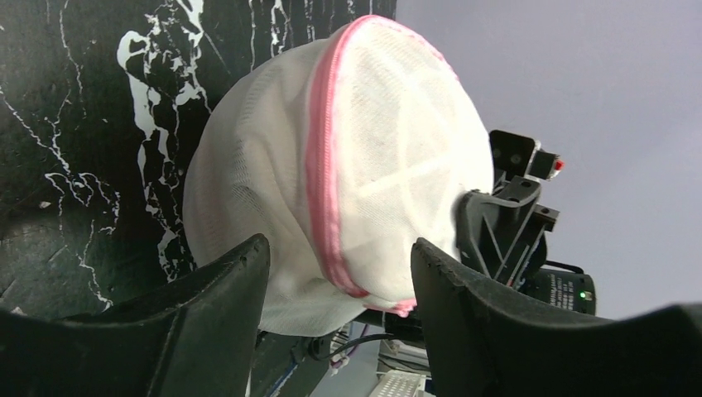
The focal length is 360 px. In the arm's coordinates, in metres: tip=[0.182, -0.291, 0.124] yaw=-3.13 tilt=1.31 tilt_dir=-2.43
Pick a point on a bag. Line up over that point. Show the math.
Bag: pixel (342, 155)
Going straight down, the gripper lands at: (209, 229)
Offset right in the picture ≈ -0.003 m
Offset up in the picture ≈ 0.038 m
Picture right, in the arm's axes = (cos(yaw), sin(yaw)) = (cos(-3.13), sin(-3.13)) = (-1.000, -0.012)
Picture up, in the arm's axes = (-sin(yaw), cos(yaw)) = (0.012, -1.000)
Move = offset right × picture right + offset up × picture up = -0.003 × (-1.000, -0.012) + 0.038 × (0.012, -1.000) = (0.003, -0.038) m
New position = tip + move = (0.182, -0.291) + (0.003, -0.038) = (0.185, -0.329) m
Distance to move = √(0.003² + (-0.038)²) = 0.038 m
Already lined up (within 0.02 m)? 0.038 ≥ 0.02, so no
